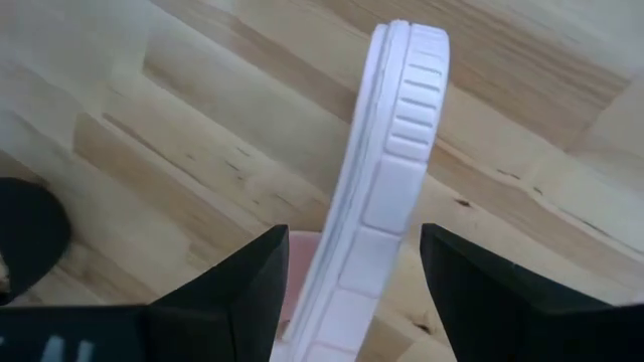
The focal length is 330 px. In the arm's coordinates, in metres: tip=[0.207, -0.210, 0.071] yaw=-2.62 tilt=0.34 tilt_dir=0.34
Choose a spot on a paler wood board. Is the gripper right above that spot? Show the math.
Paler wood board: pixel (177, 100)
Where the gripper would land: (359, 236)
Error right in the picture ≈ -0.142 m
Error up in the picture ≈ 0.039 m
Picture right, in the arm's axes = (cos(yaw), sin(yaw)) = (cos(-2.62), sin(-2.62)) = (-0.867, -0.498)
Picture up, in the arm's axes = (-sin(yaw), cos(yaw)) = (0.498, -0.867)
Move = error right * picture right + error up * picture up = -0.142 * (-0.867, -0.498) + 0.039 * (0.498, -0.867) = (0.143, 0.037) m
Goal = tip + move = (0.207, -0.210) + (0.143, 0.037) = (0.350, -0.173) m
Length of the move = sqrt(0.143^2 + 0.037^2) = 0.148 m
Lined up (within 0.02 m)? 0.148 >= 0.02, so no
